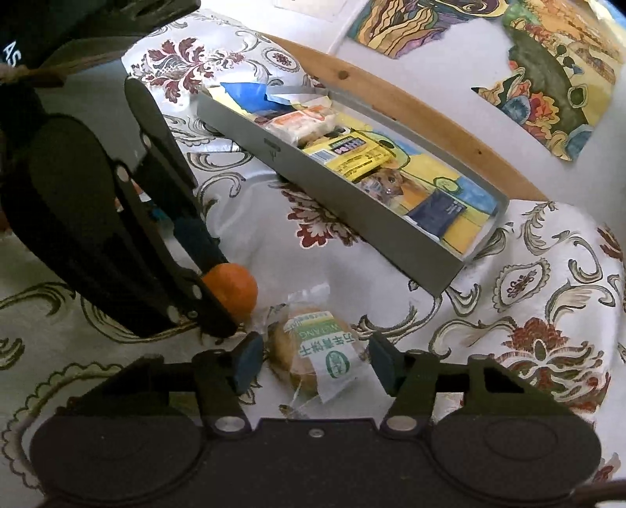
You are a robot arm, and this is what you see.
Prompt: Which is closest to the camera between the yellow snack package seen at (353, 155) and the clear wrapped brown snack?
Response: clear wrapped brown snack

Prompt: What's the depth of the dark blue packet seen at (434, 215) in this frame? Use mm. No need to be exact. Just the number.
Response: 259

